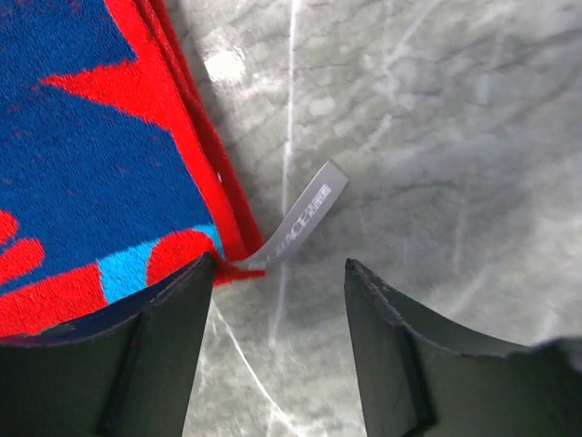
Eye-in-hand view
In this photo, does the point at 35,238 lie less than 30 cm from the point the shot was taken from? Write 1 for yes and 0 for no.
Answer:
1
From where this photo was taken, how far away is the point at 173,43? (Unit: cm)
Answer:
13.5 cm.
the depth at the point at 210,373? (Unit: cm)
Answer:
18.9 cm.
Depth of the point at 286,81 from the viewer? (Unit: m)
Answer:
0.140 m.
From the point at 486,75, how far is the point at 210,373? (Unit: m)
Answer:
0.185 m.
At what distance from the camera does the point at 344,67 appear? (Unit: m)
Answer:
0.137 m.
